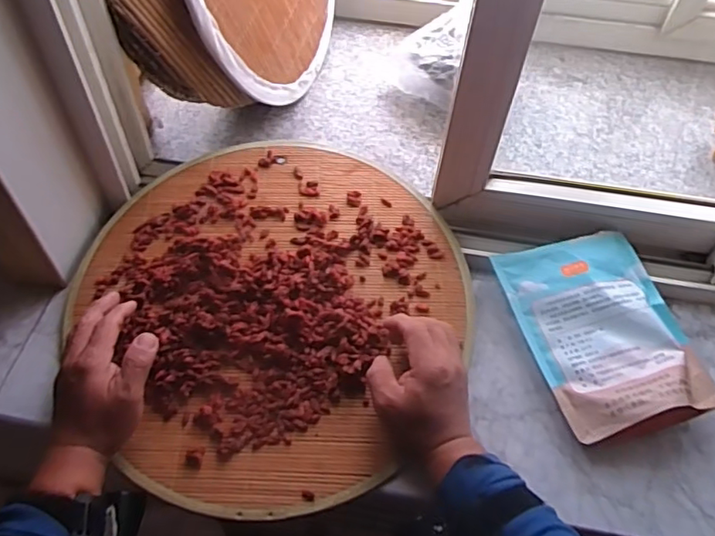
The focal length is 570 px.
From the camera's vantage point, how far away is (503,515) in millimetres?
436

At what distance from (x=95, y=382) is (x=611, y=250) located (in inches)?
20.72

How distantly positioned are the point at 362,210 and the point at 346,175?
0.183 feet

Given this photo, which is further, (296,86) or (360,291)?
(296,86)

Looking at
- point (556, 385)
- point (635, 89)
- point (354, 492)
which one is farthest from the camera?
point (635, 89)

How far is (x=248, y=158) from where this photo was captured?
2.227 ft

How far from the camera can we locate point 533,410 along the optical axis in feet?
1.829

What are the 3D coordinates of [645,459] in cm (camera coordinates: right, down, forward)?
(26.4, 17.4, 53.9)

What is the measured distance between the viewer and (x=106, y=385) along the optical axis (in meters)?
0.475

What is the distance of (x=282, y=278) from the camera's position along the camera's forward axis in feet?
1.926

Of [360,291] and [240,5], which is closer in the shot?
[360,291]

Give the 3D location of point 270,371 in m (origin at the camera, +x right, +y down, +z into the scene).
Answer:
(-0.082, 0.097, 0.544)

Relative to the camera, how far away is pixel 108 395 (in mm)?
474

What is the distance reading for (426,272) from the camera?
0.612 metres

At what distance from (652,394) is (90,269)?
565 millimetres

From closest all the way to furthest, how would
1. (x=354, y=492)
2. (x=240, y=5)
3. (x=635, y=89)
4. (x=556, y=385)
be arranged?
(x=354, y=492) < (x=556, y=385) < (x=240, y=5) < (x=635, y=89)

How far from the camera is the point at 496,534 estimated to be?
429mm

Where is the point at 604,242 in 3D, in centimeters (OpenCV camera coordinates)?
(26.9, -2.8, 62.9)

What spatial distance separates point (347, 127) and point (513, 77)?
0.338m

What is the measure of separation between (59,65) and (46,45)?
0.083 ft

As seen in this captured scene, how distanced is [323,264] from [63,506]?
0.310 m

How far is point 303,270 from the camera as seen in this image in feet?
1.954

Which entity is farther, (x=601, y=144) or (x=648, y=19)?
(x=648, y=19)
